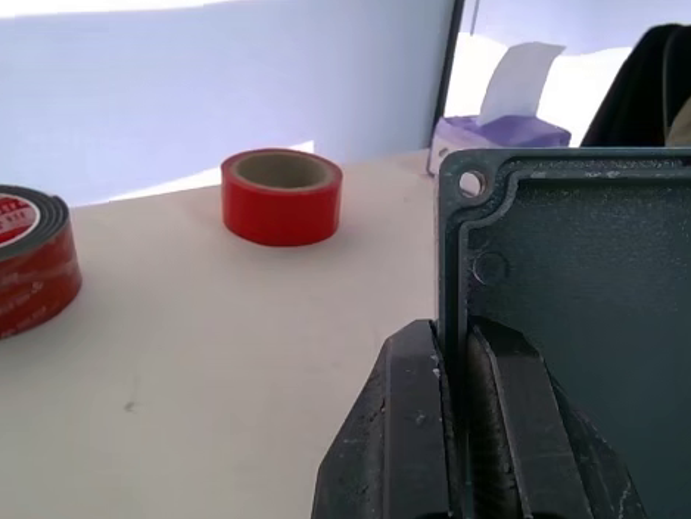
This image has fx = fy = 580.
Estimate, in the real 3D scene, the distance from the spot at column 657, row 360 to the spot at column 68, row 342.
(A) 56.2 cm (B) 31.9 cm
-> (B) 31.9 cm
need distance the spot at column 486, row 189 to the spot at column 444, row 68
(A) 93.8 cm (B) 443.8 cm (C) 204.1 cm
-> (A) 93.8 cm
how far is the spot at column 131, row 370 from the spot at column 538, row 356 in real life
(A) 58.3 cm (B) 28.7 cm
-> (B) 28.7 cm
